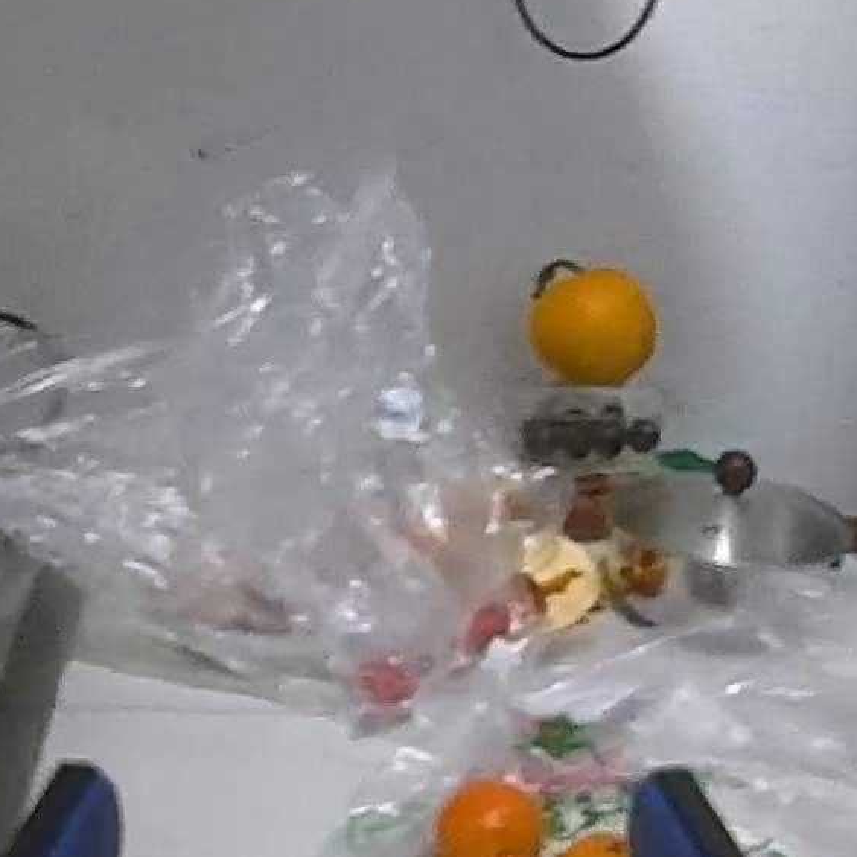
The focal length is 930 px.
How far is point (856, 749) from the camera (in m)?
0.390
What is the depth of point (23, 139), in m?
0.633
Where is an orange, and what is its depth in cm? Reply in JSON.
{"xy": [486, 839], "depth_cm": 34.9}
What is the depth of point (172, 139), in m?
0.661
